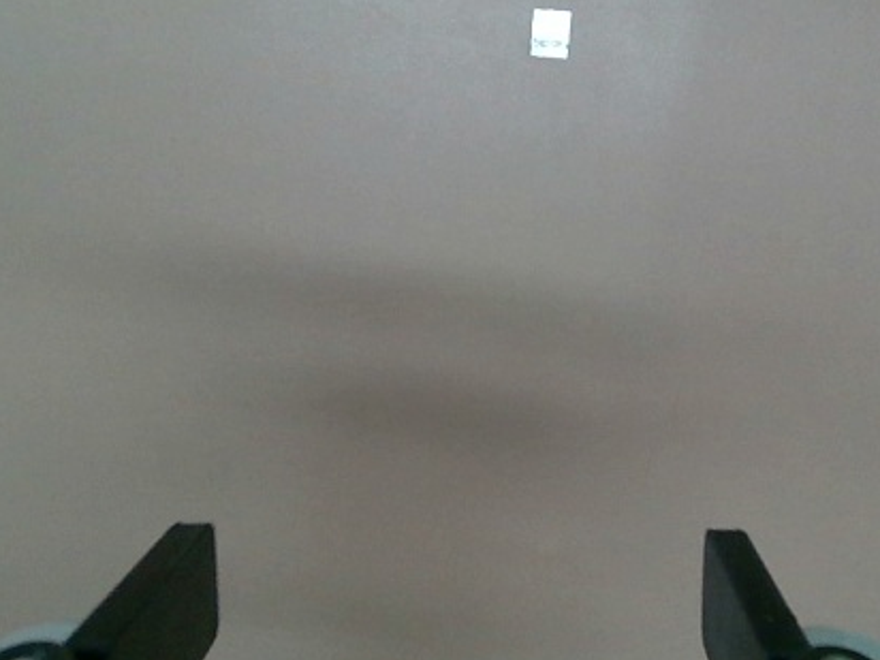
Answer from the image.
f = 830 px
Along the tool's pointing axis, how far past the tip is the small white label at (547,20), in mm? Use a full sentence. The forward distance from the fingertips along the approach axis to the small white label at (547,20) is 386 mm.
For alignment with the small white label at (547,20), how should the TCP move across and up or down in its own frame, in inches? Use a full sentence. To center the small white label at (547,20) on the tool axis, the gripper moves 1.2 in to the right and 6.5 in up.
